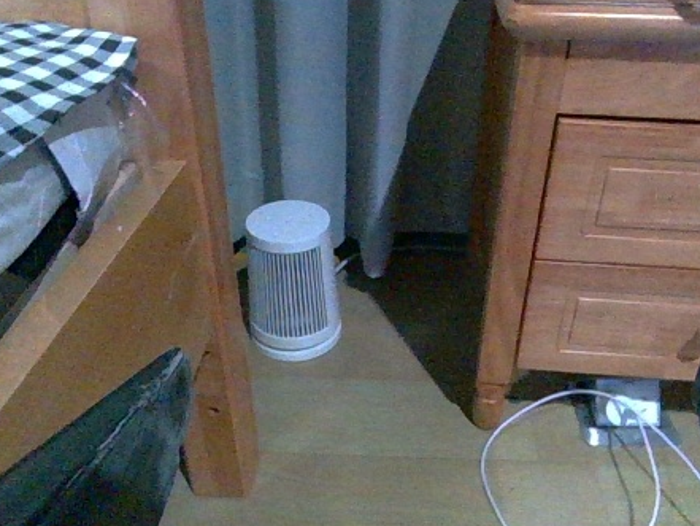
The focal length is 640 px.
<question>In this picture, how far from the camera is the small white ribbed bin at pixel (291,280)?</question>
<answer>approx. 34.3in</answer>
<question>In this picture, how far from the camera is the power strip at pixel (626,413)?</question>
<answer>approx. 30.7in</answer>
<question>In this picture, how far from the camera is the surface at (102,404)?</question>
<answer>approx. 3.4in</answer>
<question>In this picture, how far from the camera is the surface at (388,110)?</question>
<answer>approx. 35.3in</answer>
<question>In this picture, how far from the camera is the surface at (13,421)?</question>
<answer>approx. 10.8in</answer>
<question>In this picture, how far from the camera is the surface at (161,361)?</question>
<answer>approx. 3.8in</answer>
